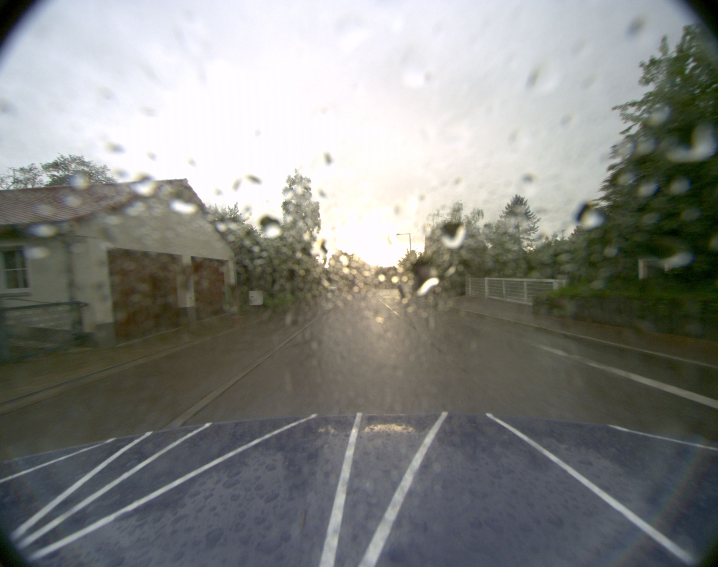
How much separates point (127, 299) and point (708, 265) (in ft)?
48.7

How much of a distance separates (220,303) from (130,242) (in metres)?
5.64

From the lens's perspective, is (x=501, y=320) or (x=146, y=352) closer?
(x=146, y=352)

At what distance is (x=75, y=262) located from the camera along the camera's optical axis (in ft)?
19.9

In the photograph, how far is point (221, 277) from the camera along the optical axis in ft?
42.5

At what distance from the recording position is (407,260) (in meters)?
34.3

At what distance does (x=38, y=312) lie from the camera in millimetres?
5250

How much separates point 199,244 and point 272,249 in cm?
698

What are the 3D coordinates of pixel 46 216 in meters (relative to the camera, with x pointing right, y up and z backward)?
(-8.09, 1.78, -6.49)

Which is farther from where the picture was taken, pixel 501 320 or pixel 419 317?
pixel 419 317

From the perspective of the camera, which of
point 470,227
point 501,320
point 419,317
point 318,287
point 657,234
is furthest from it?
point 470,227

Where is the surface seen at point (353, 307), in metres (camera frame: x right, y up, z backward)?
(-0.53, -1.49, -17.85)

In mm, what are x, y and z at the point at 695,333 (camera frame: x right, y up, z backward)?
(7032, -987, -5282)

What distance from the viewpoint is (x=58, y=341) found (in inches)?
238

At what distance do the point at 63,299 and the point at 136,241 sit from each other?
236 cm

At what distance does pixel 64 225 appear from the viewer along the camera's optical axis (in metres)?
5.70

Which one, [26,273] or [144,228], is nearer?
[26,273]

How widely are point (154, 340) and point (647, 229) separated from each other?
14108 mm

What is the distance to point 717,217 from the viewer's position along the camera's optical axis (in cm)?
497

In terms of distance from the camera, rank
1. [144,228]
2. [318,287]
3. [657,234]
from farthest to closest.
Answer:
[318,287] > [144,228] > [657,234]

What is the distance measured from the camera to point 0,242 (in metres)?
6.04

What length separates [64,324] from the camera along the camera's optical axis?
6.08 m

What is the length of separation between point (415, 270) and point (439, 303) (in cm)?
1463
